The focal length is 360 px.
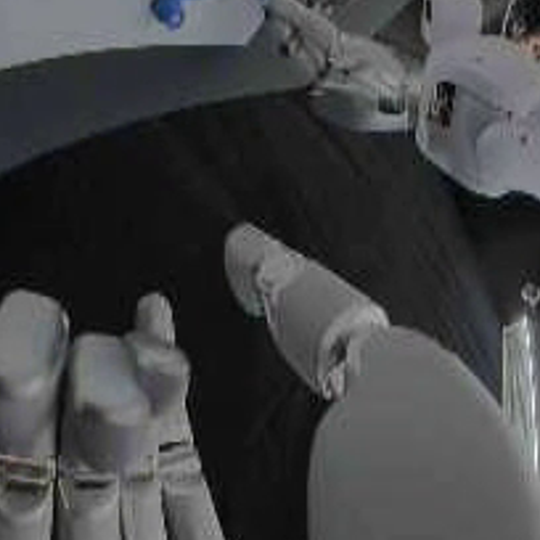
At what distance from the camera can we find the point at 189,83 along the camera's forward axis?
392 millimetres

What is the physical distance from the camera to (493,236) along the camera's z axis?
2.837 meters

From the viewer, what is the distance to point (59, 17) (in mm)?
179

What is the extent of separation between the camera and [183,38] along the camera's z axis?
0.989ft

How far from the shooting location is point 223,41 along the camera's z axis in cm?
35.8

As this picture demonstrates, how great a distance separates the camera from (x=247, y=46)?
1.359ft

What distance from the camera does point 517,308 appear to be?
2841mm

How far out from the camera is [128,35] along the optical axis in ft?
0.795

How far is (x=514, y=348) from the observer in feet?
8.862

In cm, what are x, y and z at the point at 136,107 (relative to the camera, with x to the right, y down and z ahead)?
(-13.3, -14.0, 34.7)

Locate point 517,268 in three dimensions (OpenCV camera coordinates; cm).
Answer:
(219.1, -11.6, 280.7)

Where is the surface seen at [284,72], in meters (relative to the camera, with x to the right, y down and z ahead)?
(0.028, -0.267, 0.585)

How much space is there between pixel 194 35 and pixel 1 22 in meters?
0.188

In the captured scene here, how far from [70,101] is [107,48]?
4.8 centimetres

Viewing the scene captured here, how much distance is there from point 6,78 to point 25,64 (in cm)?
1.3
